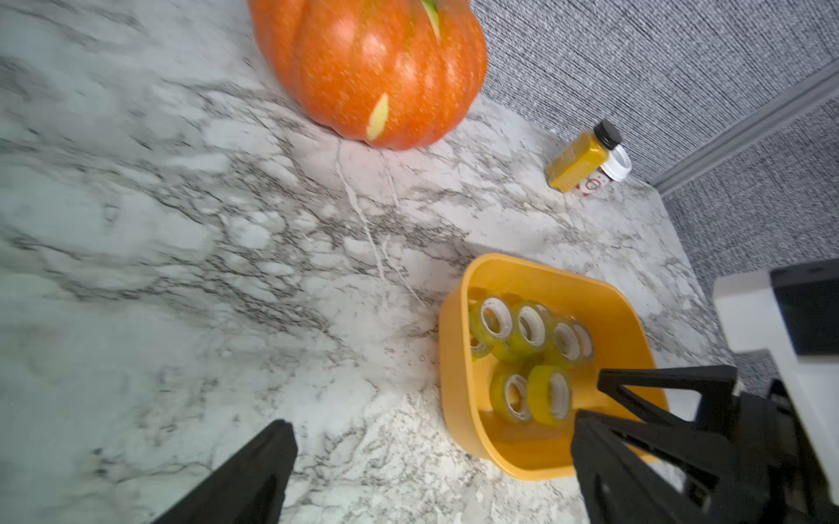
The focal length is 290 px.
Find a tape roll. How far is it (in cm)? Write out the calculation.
Location: (508, 386)
Opposite edges: (490, 401), (527, 396)
Size in the image = sqrt((527 - 490)**2 + (401 - 396)**2) = 37 px
True size ~ 3.6 cm
Distance = focal length * true size / size in the image = 290 * 3.6 / 37 = 28.2 cm
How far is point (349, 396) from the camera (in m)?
0.22
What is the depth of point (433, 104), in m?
0.26
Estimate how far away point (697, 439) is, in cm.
15.0
